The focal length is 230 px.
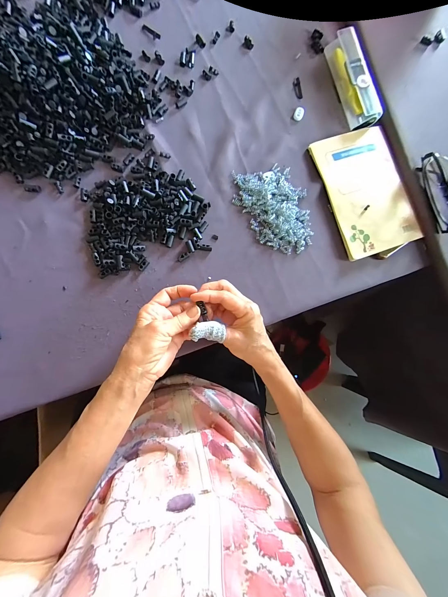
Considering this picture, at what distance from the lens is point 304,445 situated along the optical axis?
318mm

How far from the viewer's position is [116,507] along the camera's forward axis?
0.711 feet

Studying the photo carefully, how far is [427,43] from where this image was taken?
0.43 meters

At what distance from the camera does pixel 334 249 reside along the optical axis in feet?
1.27

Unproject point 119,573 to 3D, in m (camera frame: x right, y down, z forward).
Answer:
(-0.072, 0.190, 0.162)

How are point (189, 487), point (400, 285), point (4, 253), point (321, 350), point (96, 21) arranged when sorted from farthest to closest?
point (321, 350), point (400, 285), point (96, 21), point (4, 253), point (189, 487)

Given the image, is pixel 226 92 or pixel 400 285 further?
pixel 400 285

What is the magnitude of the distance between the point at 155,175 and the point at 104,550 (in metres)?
0.42

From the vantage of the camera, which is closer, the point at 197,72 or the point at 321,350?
the point at 197,72

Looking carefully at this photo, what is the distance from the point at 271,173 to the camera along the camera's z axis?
1.262 ft

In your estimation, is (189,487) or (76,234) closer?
(189,487)

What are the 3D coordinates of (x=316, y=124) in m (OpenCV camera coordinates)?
(0.160, -0.302, 0.406)

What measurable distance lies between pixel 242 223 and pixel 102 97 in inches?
10.69

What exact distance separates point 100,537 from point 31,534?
95 mm

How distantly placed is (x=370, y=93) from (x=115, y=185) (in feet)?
1.45

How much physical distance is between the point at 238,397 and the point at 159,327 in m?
0.23

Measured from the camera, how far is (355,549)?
24.7 cm

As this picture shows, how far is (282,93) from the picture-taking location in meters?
0.41

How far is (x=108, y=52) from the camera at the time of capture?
352 mm

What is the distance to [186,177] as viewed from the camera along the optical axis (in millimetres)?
364

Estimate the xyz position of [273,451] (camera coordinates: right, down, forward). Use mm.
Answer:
(81, 251, 385)

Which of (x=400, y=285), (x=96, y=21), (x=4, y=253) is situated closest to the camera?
(x=4, y=253)

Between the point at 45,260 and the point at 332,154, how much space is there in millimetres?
482
